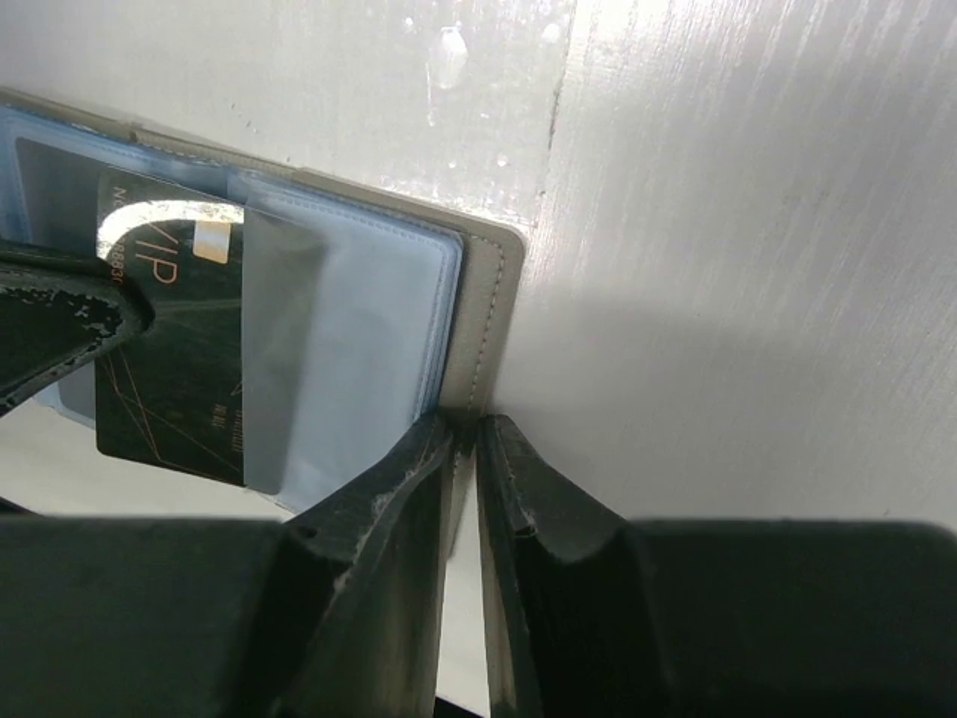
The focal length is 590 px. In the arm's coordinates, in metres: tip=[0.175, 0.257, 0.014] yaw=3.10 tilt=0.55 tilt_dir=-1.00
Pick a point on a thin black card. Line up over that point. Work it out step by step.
Thin black card: pixel (168, 238)
Where the gripper would land: (464, 428)
Error right in the image ≈ -0.072 m
Error up in the image ≈ 0.046 m
Image right, in the arm's axes = (cos(yaw), sin(yaw)) = (cos(3.10), sin(3.10)) = (-0.999, 0.042)
Image up, in the arm's axes = (-sin(yaw), cos(yaw)) = (-0.042, -0.999)
Move = error right × image right + error up × image up = -0.072 × (-0.999, 0.042) + 0.046 × (-0.042, -0.999) = (0.070, -0.049) m
Target = tip + move = (0.175, 0.257) + (0.070, -0.049) = (0.245, 0.208) m
Length of the move = √(0.070² + (-0.049)²) = 0.085 m
Already lined up (within 0.02 m)? 0.085 ≥ 0.02, so no
